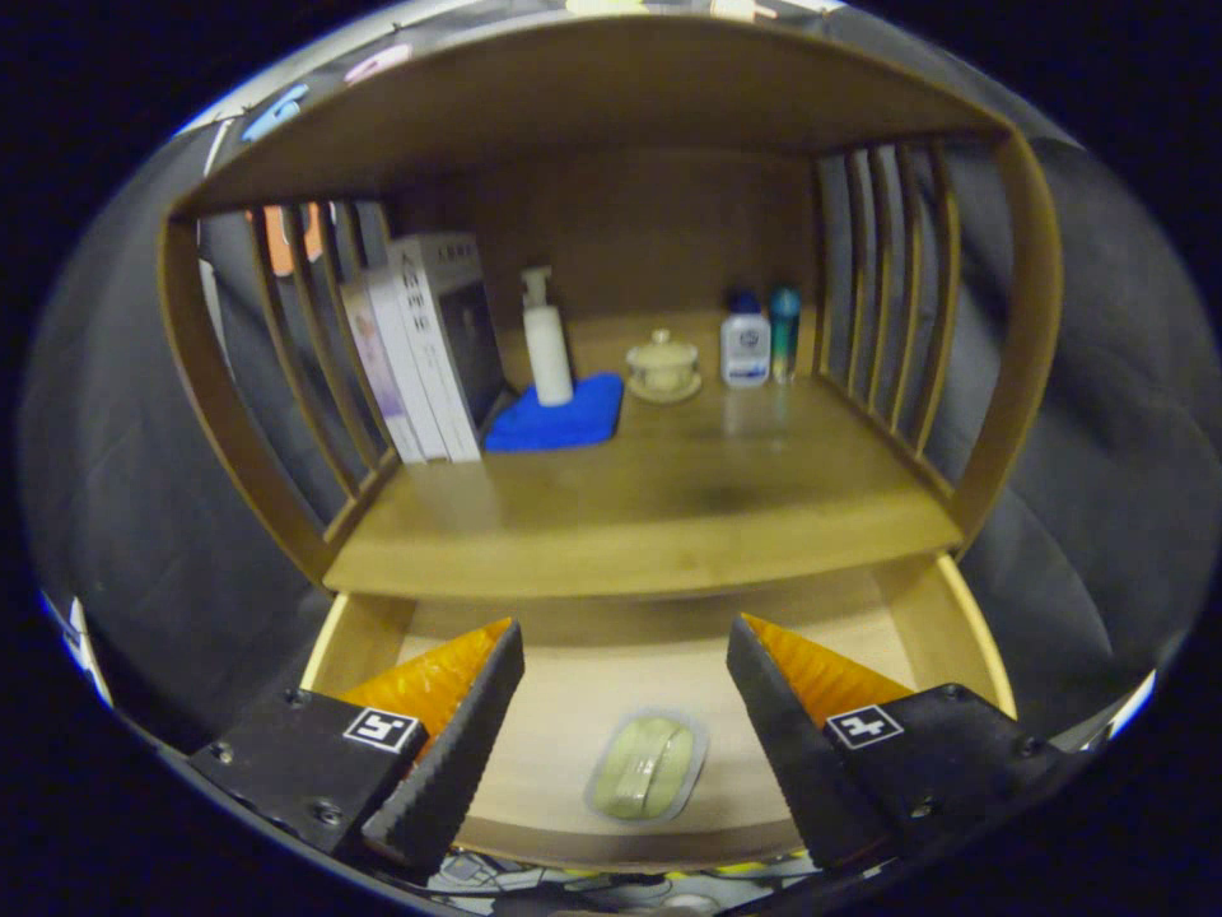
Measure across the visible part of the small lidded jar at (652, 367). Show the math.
Actual size ~ 7.8 cm
Edges: (628, 370), (698, 363)
Size in pixels = sqrt((698 - 628)**2 + (370 - 363)**2) = 70 px
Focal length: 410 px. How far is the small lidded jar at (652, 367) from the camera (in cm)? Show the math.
Depth = focal length * actual size / size in pixels = 410 * 7.8 / 70 = 45.7 cm
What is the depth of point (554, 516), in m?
0.31
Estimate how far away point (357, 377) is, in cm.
35.0
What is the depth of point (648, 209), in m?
0.39
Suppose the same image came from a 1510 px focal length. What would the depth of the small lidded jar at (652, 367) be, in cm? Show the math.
Depth = focal length * actual size / size in pixels = 1510 * 7.8 / 70 = 168.3 cm
